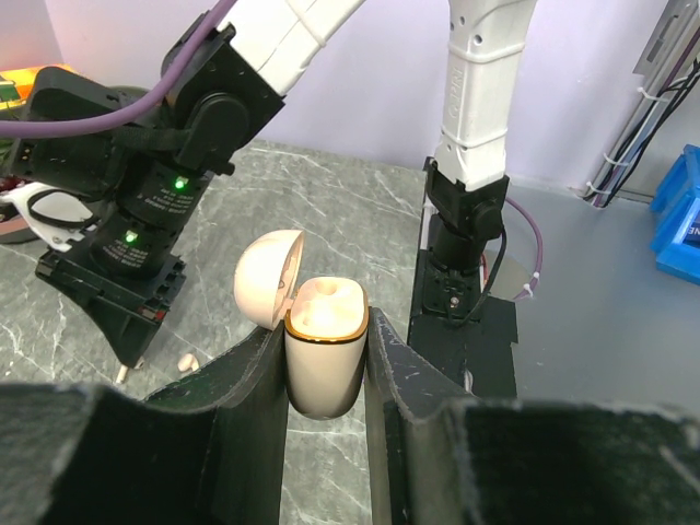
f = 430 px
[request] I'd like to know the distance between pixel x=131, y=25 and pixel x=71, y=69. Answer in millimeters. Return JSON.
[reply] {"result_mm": 172}
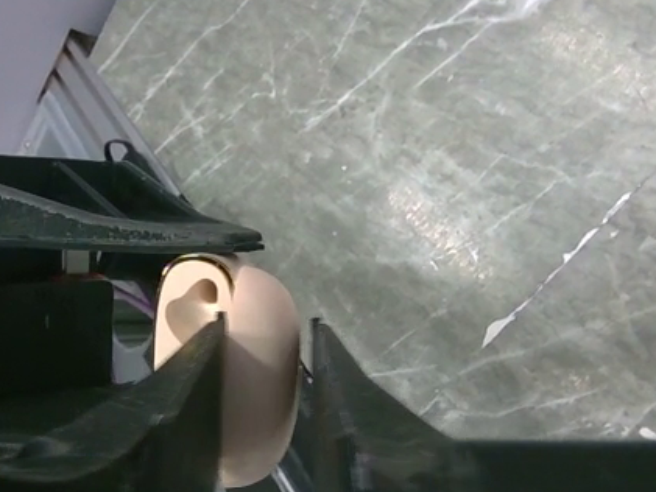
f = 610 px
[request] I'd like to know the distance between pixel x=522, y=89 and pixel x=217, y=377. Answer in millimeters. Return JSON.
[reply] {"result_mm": 282}
